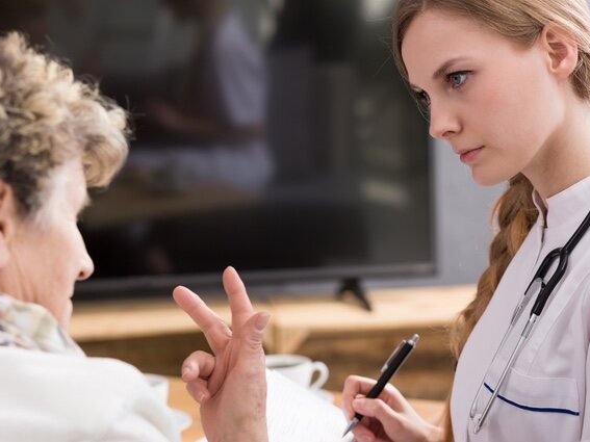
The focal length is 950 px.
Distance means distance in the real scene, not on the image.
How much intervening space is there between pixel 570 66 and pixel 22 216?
77 centimetres

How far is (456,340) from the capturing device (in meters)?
1.65

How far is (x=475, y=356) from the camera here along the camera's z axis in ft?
4.59

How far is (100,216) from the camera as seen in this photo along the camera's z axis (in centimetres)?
294

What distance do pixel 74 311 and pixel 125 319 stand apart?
196mm

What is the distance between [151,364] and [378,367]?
709 mm

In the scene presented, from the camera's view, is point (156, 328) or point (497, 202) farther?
point (156, 328)

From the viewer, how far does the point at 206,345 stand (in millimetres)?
3004

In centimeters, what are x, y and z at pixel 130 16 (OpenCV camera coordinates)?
(-51, -63, 292)

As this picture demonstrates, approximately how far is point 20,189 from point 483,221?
270cm

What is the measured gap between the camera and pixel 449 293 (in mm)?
3216

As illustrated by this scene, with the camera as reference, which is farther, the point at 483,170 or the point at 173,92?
the point at 173,92

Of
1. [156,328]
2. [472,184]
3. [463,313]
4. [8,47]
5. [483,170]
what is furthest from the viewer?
[472,184]

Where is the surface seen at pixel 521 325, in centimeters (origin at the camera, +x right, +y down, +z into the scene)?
(31, 14, 129)

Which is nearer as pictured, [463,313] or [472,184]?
[463,313]

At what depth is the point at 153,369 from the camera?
9.63 ft

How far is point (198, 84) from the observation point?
2.97 m

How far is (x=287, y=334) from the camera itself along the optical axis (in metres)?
2.83

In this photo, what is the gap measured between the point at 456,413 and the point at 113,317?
173 cm

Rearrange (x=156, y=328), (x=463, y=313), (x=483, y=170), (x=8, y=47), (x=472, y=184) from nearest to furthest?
(x=8, y=47)
(x=483, y=170)
(x=463, y=313)
(x=156, y=328)
(x=472, y=184)

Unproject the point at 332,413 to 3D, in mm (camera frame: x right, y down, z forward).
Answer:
(58, 298, 1475)

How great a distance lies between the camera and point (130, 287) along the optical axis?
117 inches

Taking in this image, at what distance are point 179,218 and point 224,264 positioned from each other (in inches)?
8.1
